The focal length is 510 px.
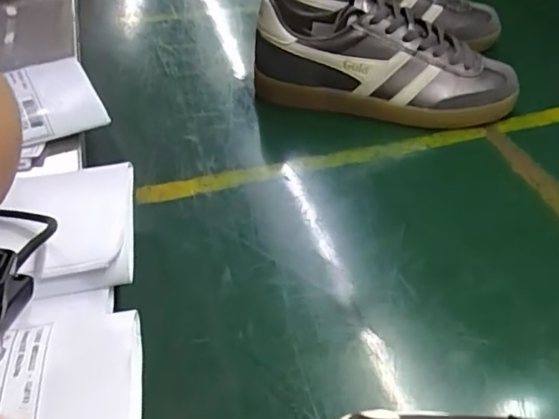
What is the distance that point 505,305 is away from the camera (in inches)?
13.90

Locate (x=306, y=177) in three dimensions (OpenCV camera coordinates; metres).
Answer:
(0.025, -0.029, 0.462)

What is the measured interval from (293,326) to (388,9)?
0.33 metres

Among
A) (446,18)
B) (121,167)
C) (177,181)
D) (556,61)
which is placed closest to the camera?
(121,167)

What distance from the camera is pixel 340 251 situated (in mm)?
391

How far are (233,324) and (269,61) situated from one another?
0.30m

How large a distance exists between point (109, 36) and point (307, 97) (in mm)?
628

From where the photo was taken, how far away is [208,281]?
1.233ft

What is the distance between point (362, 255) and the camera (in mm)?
388

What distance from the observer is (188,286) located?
1.232ft

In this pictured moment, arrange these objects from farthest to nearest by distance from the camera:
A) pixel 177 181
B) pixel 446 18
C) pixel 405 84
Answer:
pixel 446 18, pixel 405 84, pixel 177 181

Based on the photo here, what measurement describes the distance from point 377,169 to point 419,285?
13.7cm

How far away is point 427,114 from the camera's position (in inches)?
19.85

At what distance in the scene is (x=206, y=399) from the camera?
30.8 cm

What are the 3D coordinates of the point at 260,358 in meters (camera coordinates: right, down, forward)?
(-0.012, 0.096, 0.329)

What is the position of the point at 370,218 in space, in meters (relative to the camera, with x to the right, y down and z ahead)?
(0.075, 0.008, 0.411)

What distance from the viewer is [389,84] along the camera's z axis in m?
0.50

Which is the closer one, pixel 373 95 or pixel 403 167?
pixel 403 167

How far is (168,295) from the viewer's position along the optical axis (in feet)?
1.21

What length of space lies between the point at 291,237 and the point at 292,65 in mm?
205

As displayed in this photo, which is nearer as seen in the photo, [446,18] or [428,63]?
[428,63]

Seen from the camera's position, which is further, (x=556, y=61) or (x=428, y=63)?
(x=556, y=61)

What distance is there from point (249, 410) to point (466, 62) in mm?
388
